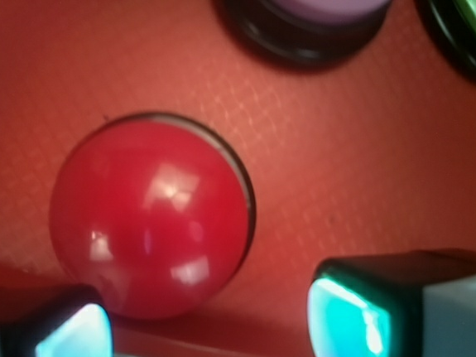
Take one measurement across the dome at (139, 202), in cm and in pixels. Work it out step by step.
True size ~ 7.2 cm
Edge pixels: (76, 146), (227, 281)
Apparent size = sqrt((227 - 76)**2 + (281 - 146)**2) = 203 px
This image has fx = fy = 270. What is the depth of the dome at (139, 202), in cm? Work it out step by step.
Distance from the camera = focal length * true size / apparent size = 270 * 7.2 / 203 = 9.6 cm
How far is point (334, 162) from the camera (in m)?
0.132
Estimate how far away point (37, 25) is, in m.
0.119
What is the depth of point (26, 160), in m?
0.121
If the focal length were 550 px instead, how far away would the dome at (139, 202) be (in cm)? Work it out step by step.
Distance from the camera = focal length * true size / apparent size = 550 * 7.2 / 203 = 19.5 cm
